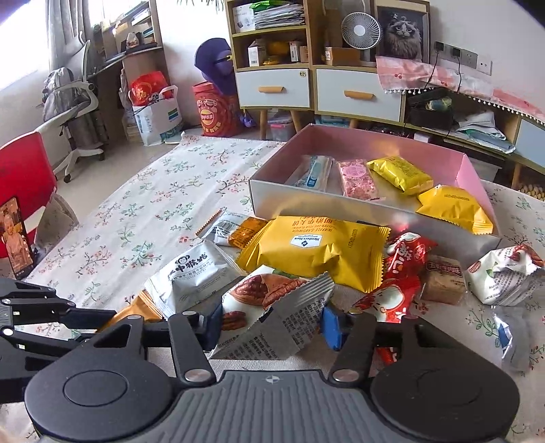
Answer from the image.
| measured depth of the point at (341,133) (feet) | 1.1 |
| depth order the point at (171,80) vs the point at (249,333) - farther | point at (171,80) |
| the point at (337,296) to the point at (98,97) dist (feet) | 7.7 |
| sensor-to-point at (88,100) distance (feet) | 4.2 |
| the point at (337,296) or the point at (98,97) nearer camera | point at (337,296) |
